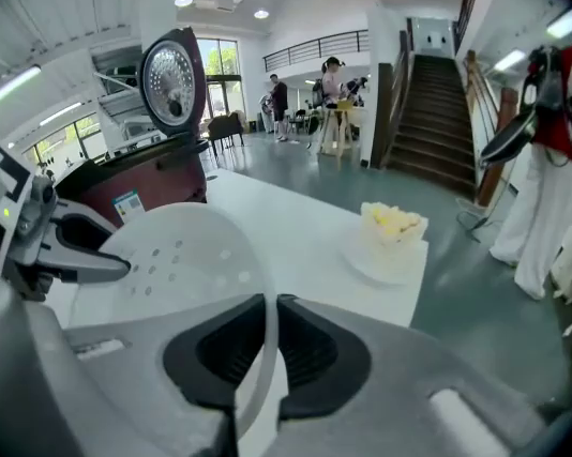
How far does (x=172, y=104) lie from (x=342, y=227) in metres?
0.528

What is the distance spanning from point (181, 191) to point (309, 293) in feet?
1.009

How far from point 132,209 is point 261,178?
2.011 m

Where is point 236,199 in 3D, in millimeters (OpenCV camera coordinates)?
(-140, -81, 432)

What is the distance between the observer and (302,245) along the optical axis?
0.288 meters

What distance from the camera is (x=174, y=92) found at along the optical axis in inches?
10.68

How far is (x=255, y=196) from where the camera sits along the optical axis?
435mm

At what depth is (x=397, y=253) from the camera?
23.1cm

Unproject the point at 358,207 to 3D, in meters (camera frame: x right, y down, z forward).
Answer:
(0.659, -0.186, 1.397)

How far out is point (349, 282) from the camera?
224 millimetres

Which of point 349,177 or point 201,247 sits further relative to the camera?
point 349,177

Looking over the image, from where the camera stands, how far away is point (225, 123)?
2.425 metres

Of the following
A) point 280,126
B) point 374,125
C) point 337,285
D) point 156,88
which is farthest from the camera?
point 280,126

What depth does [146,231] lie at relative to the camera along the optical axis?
0.144 metres

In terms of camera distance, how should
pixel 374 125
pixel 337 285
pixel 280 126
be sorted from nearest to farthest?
pixel 337 285 < pixel 374 125 < pixel 280 126

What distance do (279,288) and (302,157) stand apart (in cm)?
262.0

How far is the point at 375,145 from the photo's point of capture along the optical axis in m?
1.717

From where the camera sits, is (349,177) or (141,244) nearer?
(141,244)

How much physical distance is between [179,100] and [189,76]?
76mm

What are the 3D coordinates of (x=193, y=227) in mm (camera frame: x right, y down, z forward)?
(-100, 0, 158)

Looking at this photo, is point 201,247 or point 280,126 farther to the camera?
point 280,126

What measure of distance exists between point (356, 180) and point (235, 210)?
68.74 inches

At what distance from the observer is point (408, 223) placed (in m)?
0.207
